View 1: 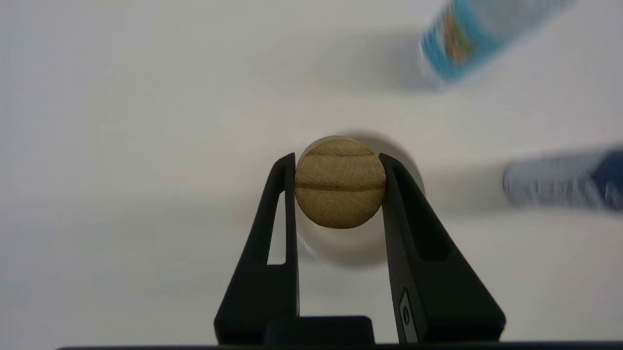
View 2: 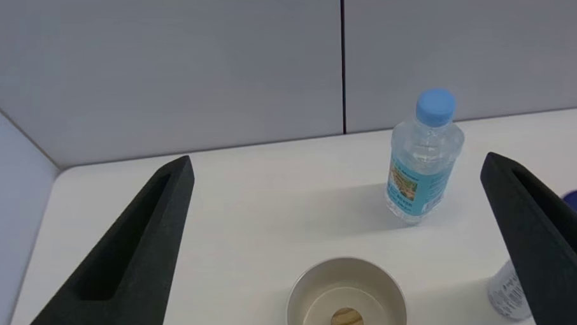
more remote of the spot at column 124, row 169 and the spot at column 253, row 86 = spot at column 124, row 169
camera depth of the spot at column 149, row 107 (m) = 0.52
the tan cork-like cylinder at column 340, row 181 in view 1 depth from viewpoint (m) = 0.11
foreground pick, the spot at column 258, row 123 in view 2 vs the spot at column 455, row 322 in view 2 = spot at column 455, row 322 in view 2
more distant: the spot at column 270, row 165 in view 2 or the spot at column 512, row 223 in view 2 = spot at column 270, row 165 in view 2
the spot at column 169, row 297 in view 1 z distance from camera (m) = 0.33
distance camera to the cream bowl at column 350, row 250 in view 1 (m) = 0.32
